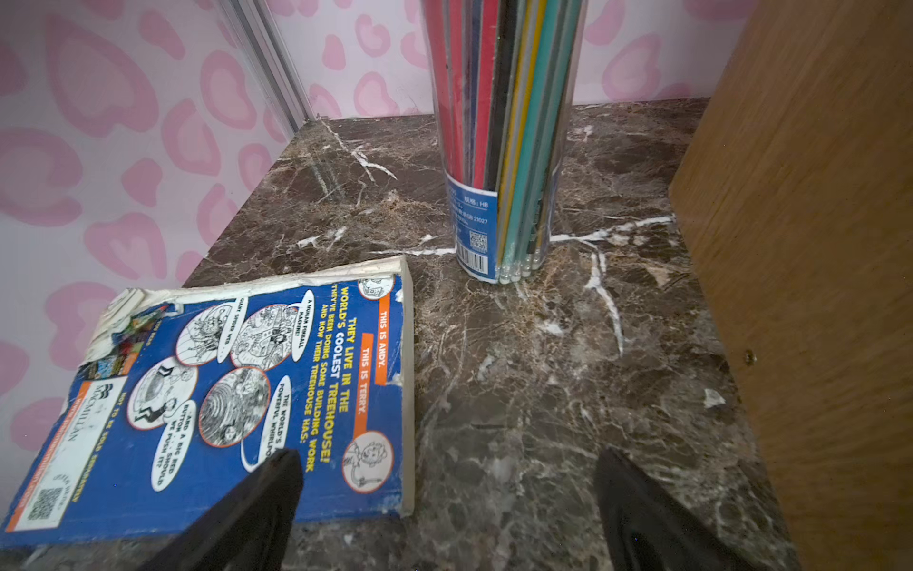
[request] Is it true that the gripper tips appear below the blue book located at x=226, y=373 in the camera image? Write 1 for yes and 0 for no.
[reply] 1
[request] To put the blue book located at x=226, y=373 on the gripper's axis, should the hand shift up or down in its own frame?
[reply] down
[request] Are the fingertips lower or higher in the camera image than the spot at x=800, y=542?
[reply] higher
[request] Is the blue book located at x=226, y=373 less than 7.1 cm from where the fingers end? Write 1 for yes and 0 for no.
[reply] 0
